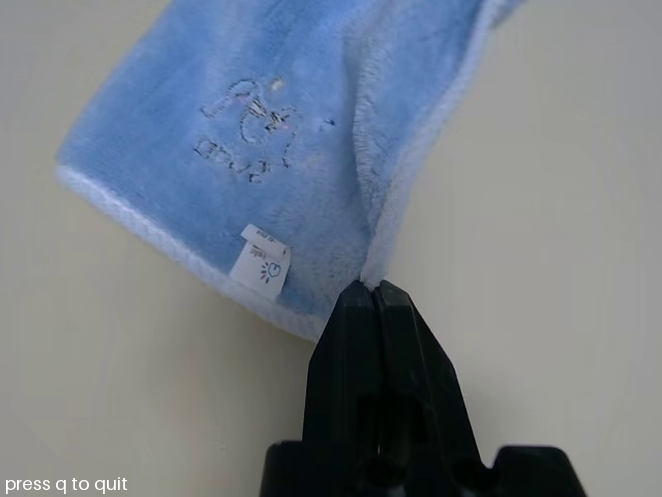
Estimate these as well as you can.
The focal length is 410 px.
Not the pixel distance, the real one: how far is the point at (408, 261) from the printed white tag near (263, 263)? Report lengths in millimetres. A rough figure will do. About 64 millimetres
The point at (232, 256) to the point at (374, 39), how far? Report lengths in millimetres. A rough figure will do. About 99 millimetres
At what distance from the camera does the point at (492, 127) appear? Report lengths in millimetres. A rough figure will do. About 185 millimetres
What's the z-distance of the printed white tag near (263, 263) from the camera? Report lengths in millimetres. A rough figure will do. About 151 millimetres
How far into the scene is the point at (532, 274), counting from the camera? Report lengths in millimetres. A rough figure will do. About 169 millimetres
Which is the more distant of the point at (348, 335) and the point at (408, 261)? The point at (408, 261)
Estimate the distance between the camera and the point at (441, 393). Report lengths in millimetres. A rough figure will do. About 73 millimetres
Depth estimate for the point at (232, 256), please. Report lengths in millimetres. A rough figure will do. About 152 millimetres
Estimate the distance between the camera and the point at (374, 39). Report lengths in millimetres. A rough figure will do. About 155 millimetres
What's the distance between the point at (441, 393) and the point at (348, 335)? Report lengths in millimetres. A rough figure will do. About 22 millimetres
